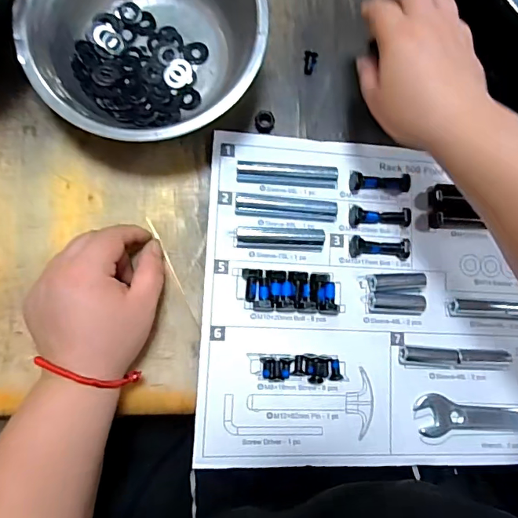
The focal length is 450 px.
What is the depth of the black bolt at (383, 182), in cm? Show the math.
Endpoints: (348, 182), (411, 182)
True size: about 5.6 cm
Size in pixels = 411 - 348 = 63 px
Distance = focal length * true size / size in pixels = 450 * 5.6 / 63 = 40.0 cm
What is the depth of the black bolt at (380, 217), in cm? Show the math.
Endpoints: (348, 216), (411, 216)
True size: about 5.6 cm
Size in pixels = 411 - 348 = 63 px
Distance = focal length * true size / size in pixels = 450 * 5.6 / 63 = 40.0 cm
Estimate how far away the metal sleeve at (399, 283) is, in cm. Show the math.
Endpoints: (367, 283), (426, 280)
True size: about 5.2 cm
Size in pixels = sqrt((426 - 367)^2 + (283 - 280)^2) = 59 px
Distance = focal length * true size / size in pixels = 450 * 5.2 / 59 = 39.7 cm
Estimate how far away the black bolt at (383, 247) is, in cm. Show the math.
Endpoints: (348, 246), (410, 249)
True size: about 5.4 cm
Size in pixels = sqrt((410 - 348)^2 + (249 - 246)^2) = 62 px
Distance = focal length * true size / size in pixels = 450 * 5.4 / 62 = 39.2 cm
